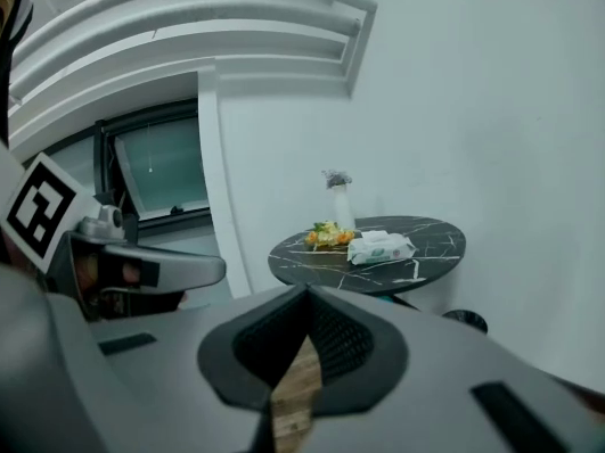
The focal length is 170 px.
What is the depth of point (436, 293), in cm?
78.9
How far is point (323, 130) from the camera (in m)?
1.113
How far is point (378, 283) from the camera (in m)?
0.369
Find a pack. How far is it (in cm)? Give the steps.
Pixel: (379, 248)
Edges: (347, 249), (411, 243)
Span in pixels = sqrt((411 - 347)^2 + (249 - 243)^2) = 64 px
Real span ≈ 19.0 cm
Distance = focal length * real span / span in pixels = 170 * 19.0 / 64 = 50.5 cm
